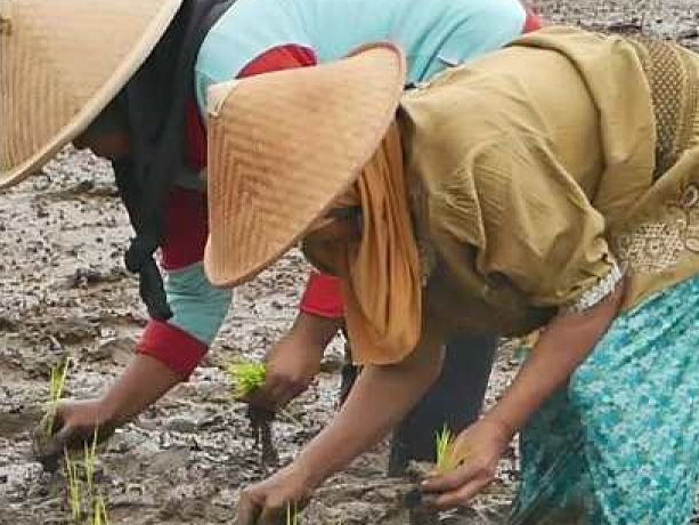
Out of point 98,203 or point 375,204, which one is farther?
point 98,203

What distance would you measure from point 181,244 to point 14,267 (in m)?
3.58

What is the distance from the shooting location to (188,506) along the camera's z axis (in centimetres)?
950

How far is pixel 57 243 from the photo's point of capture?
516 inches

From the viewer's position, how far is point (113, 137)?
27.5 feet

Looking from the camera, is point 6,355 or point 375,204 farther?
point 6,355

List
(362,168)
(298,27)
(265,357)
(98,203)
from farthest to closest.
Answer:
(98,203) → (265,357) → (298,27) → (362,168)

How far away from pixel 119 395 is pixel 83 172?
4.87 metres

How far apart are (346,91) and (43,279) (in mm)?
5384

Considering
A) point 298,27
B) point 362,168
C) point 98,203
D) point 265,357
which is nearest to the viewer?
point 362,168

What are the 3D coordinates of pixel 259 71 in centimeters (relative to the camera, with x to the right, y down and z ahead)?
(-15, -32, 824)

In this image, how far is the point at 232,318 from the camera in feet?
39.1

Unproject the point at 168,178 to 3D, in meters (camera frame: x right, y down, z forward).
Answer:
(-0.31, -0.14, 8.40)

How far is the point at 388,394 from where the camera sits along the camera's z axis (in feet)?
26.1

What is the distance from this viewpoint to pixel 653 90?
7939mm

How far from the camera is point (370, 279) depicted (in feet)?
24.6

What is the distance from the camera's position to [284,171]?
717 cm

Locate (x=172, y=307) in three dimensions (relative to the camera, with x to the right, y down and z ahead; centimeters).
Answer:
(-33, 8, 932)

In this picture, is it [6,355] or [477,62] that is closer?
[477,62]

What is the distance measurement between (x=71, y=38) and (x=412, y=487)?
4.27 feet

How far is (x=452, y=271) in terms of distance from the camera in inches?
299

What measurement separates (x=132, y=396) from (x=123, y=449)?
2.12 feet

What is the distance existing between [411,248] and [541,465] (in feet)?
4.10
